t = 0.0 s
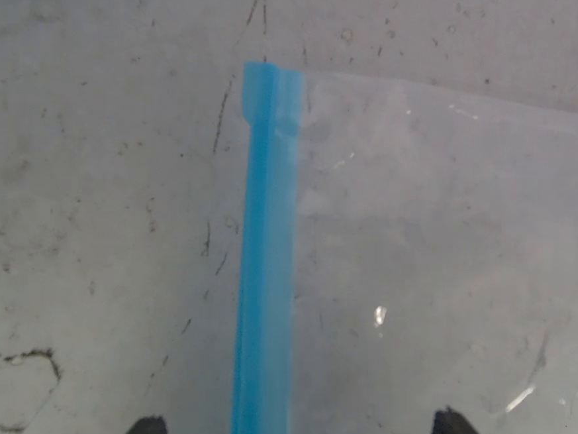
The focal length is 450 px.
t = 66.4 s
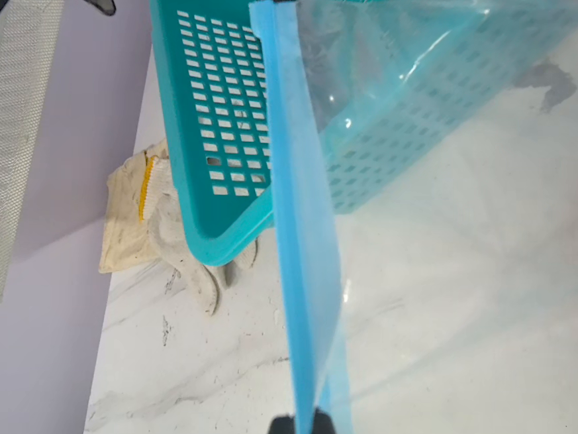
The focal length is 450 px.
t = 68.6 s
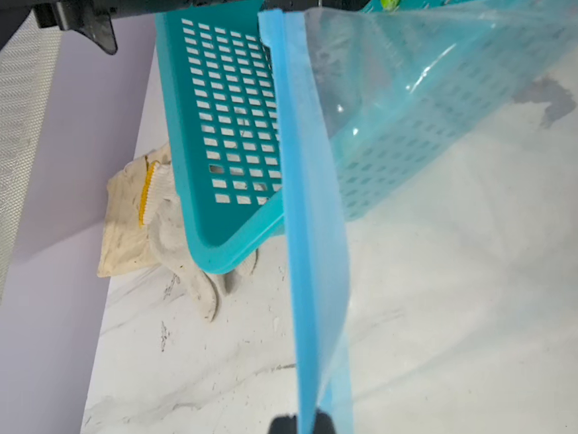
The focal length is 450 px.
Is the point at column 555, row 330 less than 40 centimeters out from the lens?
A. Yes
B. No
A
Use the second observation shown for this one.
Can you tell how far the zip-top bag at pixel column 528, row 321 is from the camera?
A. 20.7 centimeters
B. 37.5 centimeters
A
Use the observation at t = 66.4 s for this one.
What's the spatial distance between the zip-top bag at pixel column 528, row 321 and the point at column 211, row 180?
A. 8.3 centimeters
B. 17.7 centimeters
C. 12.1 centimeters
B
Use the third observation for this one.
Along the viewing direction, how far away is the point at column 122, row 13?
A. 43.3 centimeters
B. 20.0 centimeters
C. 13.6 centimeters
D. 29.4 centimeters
B
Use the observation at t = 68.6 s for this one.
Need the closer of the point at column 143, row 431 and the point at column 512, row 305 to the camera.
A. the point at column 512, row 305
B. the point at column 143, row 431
A
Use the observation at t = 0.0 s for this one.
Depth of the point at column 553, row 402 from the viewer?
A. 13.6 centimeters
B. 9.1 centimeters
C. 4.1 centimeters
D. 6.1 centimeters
A
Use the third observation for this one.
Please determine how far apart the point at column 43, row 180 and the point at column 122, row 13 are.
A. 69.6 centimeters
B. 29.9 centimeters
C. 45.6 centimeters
C
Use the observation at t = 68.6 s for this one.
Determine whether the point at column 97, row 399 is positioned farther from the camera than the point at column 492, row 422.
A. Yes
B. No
A
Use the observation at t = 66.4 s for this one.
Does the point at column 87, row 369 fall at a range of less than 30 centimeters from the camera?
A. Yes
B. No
B
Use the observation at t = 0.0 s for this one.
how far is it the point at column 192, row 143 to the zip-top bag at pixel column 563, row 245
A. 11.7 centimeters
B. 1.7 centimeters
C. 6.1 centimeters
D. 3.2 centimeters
A
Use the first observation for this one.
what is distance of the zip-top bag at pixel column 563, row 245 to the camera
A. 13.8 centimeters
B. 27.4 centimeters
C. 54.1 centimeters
A
